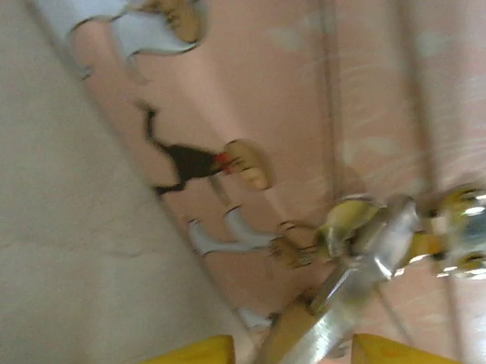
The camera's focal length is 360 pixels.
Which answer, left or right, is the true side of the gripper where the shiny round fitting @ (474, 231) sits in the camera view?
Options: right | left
right
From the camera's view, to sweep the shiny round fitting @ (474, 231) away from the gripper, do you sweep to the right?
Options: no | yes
yes
